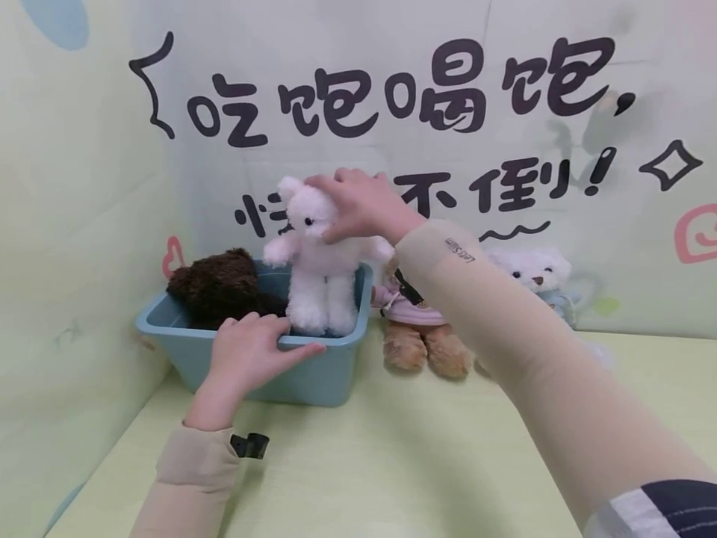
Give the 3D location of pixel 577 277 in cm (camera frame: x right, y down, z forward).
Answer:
(40.1, 1.6, 67.6)

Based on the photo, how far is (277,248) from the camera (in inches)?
20.40

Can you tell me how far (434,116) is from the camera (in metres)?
0.55

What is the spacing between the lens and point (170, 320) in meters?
0.54

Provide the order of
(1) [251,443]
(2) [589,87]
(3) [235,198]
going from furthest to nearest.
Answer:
(3) [235,198], (2) [589,87], (1) [251,443]

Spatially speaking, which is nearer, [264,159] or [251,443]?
[251,443]

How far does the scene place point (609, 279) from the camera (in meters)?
0.67

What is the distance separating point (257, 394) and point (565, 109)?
663 mm

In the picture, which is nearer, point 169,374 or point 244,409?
point 244,409

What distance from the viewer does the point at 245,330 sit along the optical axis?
0.42m

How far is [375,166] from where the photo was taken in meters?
0.60

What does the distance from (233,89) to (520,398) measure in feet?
1.82

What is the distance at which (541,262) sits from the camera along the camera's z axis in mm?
623

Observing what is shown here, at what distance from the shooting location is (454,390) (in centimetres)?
58.8

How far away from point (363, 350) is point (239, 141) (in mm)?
457

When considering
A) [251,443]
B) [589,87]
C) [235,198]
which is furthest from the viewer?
[235,198]

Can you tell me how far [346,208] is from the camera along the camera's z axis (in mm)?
441

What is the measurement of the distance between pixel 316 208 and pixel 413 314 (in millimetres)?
287

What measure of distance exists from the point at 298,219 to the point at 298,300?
152 millimetres

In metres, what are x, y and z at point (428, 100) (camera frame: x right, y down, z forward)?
(0.103, -0.275, 0.531)

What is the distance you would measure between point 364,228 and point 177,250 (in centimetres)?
34.9

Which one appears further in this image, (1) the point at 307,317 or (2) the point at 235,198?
(2) the point at 235,198

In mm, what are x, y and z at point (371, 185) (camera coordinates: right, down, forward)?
(16, -114, 439)
